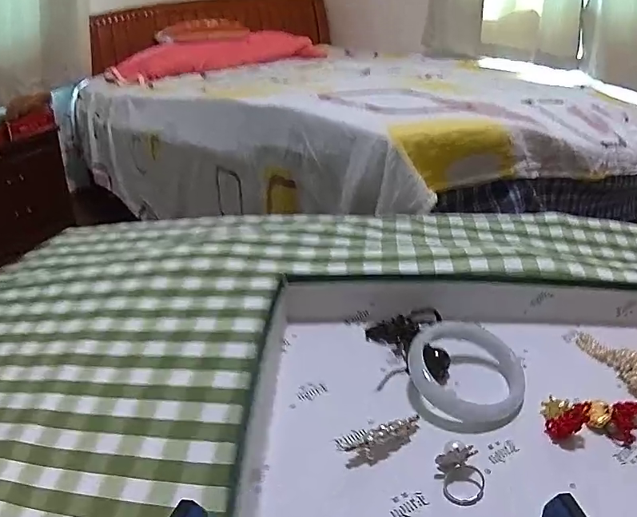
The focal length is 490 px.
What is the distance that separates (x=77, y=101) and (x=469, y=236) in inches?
81.33

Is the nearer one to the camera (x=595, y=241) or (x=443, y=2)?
(x=595, y=241)

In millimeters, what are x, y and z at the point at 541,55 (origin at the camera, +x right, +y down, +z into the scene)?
(810, -834, 1650)

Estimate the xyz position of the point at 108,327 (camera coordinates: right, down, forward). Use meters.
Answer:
(-0.159, 0.044, 0.344)

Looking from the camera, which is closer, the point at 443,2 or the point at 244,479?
the point at 244,479

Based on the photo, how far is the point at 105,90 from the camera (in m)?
1.726

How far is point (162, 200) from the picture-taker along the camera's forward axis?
1229 millimetres

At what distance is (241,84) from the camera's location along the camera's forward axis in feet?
3.884

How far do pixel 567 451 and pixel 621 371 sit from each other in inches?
3.45

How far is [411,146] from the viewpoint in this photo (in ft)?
1.892

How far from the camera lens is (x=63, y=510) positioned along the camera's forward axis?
0.199 meters

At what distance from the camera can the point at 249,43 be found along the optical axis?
2.086 metres

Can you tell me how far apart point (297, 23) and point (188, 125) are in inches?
78.39

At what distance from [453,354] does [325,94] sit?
26.32 inches

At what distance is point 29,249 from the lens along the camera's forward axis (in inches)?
74.47

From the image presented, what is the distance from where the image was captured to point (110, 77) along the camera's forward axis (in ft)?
6.473

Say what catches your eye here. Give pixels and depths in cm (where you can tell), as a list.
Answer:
- wooden nightstand [11,186]: 175.9 cm
- silver brooch [376,439]: 23.1 cm
- shallow white-lined tray [248,450]: 19.9 cm
- bed [371,138]: 58.7 cm
- pearl ring [460,474]
- white jade bangle [467,386]

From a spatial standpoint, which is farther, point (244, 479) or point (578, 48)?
point (578, 48)
